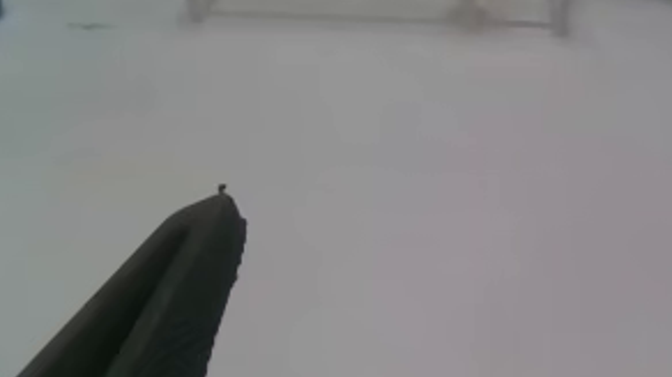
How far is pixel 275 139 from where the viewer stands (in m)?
0.397

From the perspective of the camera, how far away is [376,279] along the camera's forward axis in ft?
1.029

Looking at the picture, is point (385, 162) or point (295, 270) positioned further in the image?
point (385, 162)

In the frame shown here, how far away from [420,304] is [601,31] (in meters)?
0.260

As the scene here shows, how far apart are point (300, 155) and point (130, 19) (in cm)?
18.7

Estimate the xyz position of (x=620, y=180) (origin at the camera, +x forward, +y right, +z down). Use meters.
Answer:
(0.351, 0.139, -0.005)

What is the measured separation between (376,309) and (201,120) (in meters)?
0.165

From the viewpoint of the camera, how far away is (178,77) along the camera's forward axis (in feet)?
1.482

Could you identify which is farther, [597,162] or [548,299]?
[597,162]

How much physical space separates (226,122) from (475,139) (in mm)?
130

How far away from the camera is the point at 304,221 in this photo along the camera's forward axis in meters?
0.345

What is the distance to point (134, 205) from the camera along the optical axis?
0.364 m

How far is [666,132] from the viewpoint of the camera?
379 millimetres

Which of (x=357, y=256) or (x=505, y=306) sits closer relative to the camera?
(x=505, y=306)

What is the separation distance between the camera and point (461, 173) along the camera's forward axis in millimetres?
364

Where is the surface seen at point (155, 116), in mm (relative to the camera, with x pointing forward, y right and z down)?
(421, -93, -37)

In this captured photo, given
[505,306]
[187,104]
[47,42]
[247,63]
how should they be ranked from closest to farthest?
[505,306]
[187,104]
[247,63]
[47,42]

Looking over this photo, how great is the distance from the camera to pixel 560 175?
1.169 feet

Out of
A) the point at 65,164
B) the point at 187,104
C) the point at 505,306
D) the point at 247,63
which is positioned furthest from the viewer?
the point at 247,63

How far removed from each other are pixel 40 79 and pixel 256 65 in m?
0.119

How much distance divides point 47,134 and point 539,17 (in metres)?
0.294

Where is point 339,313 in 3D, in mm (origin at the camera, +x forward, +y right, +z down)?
(301, 2, 50)

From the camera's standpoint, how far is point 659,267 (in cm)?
30.3
